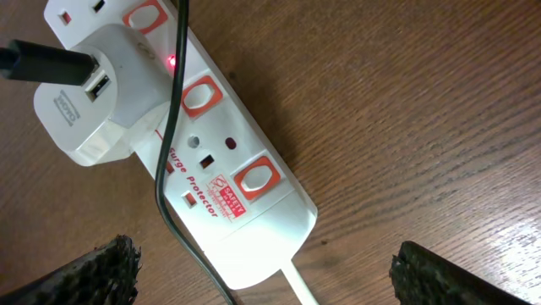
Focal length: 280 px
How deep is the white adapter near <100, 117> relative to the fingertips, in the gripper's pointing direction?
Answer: About 5.2 cm.
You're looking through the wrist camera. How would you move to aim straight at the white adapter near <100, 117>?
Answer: 8.0 cm to the left and 3.2 cm up.
